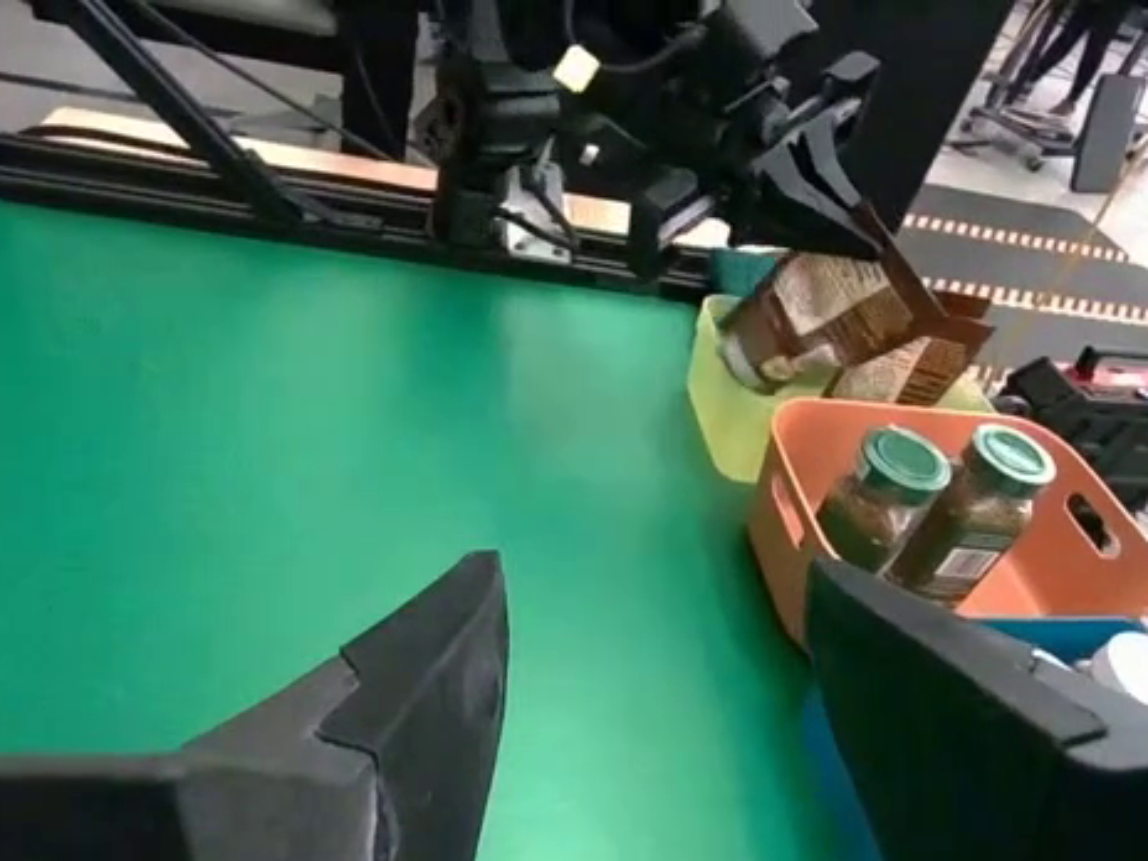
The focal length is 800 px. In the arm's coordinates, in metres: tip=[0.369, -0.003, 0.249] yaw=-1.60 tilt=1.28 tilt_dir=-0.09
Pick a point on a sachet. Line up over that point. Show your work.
Sachet: pixel (820, 310)
Where the gripper would land: below the image
Error right in the image ≈ 0.145 m
Error up in the image ≈ 0.333 m
Image right, in the arm's axes = (cos(yaw), sin(yaw)) = (cos(-1.60), sin(-1.60)) = (-0.029, -1.000)
Image up, in the arm's axes = (-sin(yaw), cos(yaw)) = (1.000, -0.029)
Move = error right × image right + error up × image up = 0.145 × (-0.029, -1.000) + 0.333 × (1.000, -0.029) = (0.329, -0.155) m
New position = tip + move = (0.369, -0.003) + (0.329, -0.155) = (0.698, -0.158) m
Distance to move = √(0.329² + (-0.155)²) = 0.364 m
Already lined up (within 0.02 m)? 0.364 ≥ 0.02, so no
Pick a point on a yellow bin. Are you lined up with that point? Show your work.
Yellow bin: pixel (718, 409)
Where the gripper would land: below the image
Error right in the image ≈ 0.116 m
Error up in the image ≈ 0.352 m
Image right, in the arm's axes = (cos(yaw), sin(yaw)) = (cos(-1.60), sin(-1.60)) = (-0.029, -1.000)
Image up, in the arm's axes = (-sin(yaw), cos(yaw)) = (1.000, -0.029)
Move = error right × image right + error up × image up = 0.116 × (-0.029, -1.000) + 0.352 × (1.000, -0.029) = (0.349, -0.126) m
New position = tip + move = (0.369, -0.003) + (0.349, -0.126) = (0.718, -0.129) m
Distance to move = √(0.349² + (-0.126)²) = 0.371 m
Lined up (within 0.02 m)? 0.371 ≥ 0.02, so no
